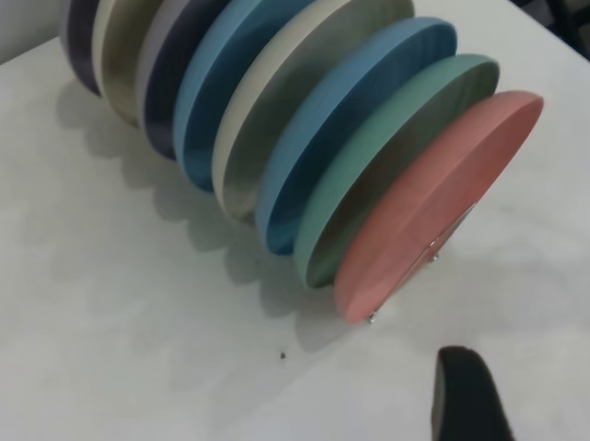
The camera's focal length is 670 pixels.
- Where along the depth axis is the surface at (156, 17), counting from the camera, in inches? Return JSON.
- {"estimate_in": 16.1}
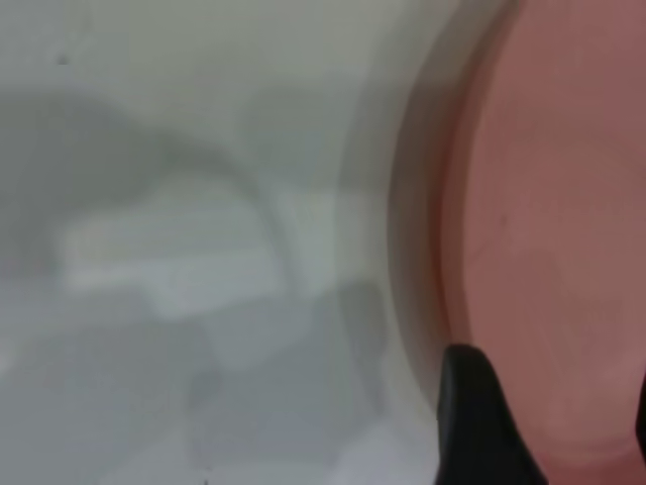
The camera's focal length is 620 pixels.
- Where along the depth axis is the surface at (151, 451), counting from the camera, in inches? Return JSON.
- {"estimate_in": 6.0}
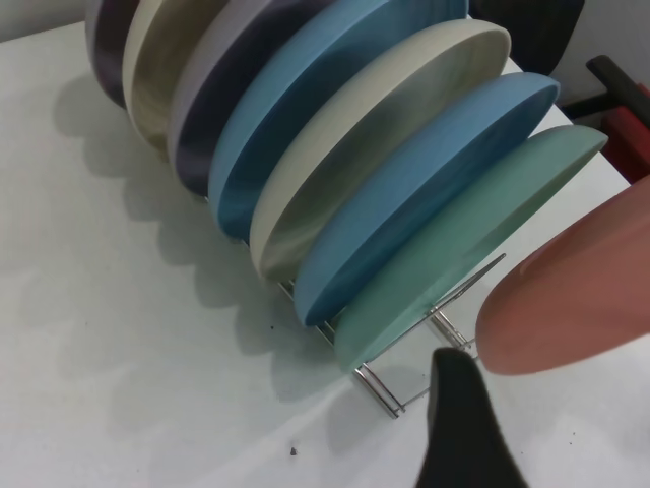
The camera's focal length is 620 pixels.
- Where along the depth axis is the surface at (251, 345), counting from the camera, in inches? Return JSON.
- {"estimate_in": 15.5}
